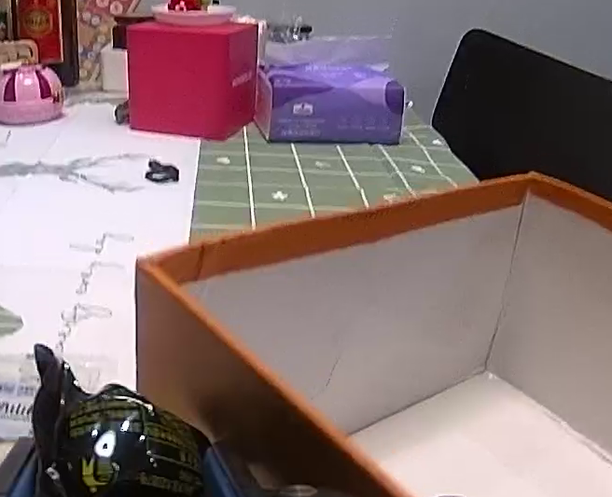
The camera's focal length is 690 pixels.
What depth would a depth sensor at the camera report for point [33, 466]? 11.1 centimetres
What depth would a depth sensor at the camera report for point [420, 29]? 101.6 centimetres
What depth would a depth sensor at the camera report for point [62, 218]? 51.7 centimetres
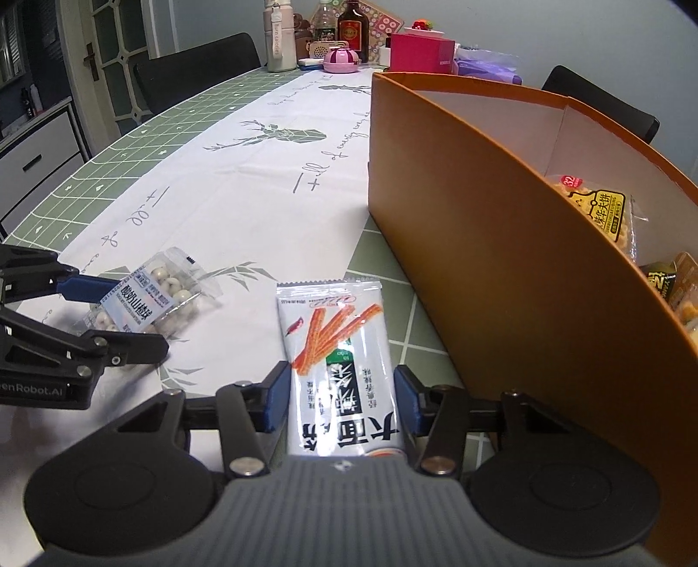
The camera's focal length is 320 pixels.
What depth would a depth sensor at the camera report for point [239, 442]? 6.5 centimetres
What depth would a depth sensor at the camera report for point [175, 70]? 60.5 centimetres
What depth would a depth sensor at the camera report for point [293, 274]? 21.7 centimetres
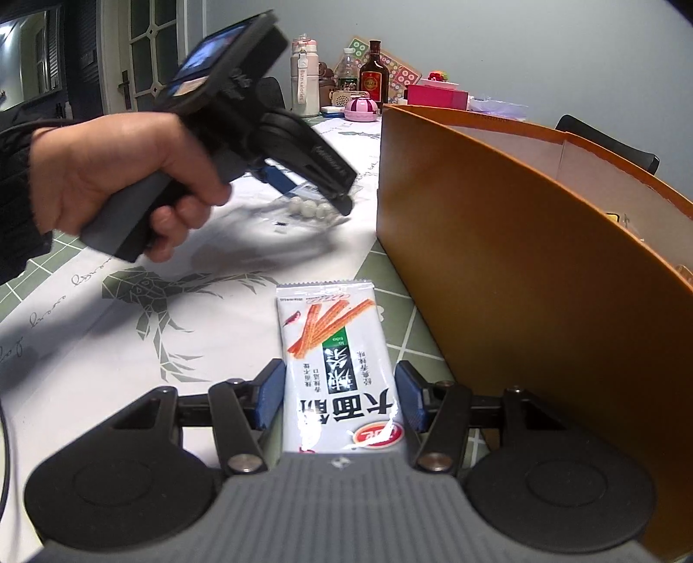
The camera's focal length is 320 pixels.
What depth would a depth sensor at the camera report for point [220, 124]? 16.9 centimetres
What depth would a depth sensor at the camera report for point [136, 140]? 13.4 centimetres
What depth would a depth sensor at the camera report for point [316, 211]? 29.0 centimetres
